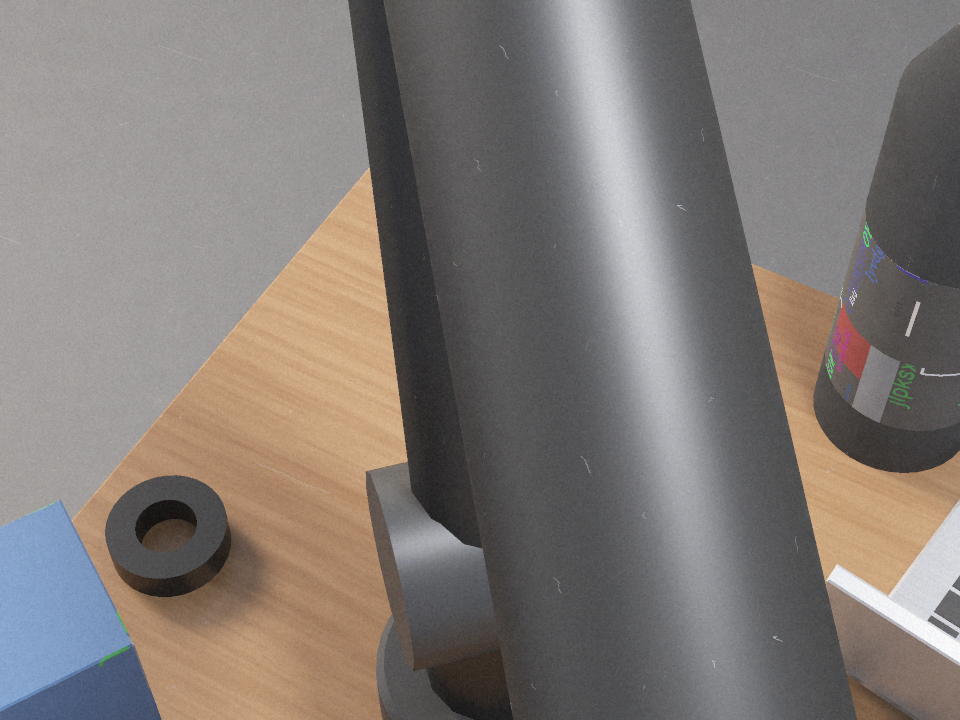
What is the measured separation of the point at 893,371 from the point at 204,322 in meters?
1.247

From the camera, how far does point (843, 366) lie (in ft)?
2.760

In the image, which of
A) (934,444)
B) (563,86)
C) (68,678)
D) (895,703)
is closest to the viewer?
(563,86)

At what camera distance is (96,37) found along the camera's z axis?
7.375ft

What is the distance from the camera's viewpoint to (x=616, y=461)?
297mm

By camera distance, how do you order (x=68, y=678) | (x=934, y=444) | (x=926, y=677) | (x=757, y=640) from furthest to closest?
(x=934, y=444), (x=926, y=677), (x=68, y=678), (x=757, y=640)

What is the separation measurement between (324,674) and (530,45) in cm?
53.7

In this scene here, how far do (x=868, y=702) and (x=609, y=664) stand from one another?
53.9cm

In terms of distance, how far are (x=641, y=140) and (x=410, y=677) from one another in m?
0.491

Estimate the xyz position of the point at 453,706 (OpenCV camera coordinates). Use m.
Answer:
(-0.012, 0.162, 0.744)

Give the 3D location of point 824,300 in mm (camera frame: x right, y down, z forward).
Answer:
(205, -35, 948)

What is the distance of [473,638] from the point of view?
65.1 centimetres

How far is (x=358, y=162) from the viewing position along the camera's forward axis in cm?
209.7

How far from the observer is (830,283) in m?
1.969

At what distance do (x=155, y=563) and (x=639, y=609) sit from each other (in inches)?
22.20

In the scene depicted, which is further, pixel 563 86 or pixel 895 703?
pixel 895 703

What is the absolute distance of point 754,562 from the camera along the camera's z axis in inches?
11.64

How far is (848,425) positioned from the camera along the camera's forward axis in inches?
33.98

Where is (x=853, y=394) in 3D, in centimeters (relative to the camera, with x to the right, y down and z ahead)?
(19.7, 1.8, 84.4)

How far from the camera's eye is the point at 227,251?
6.567ft

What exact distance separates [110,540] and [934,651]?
42.4 cm

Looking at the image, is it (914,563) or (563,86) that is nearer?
(563,86)

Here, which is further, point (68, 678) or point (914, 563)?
point (914, 563)
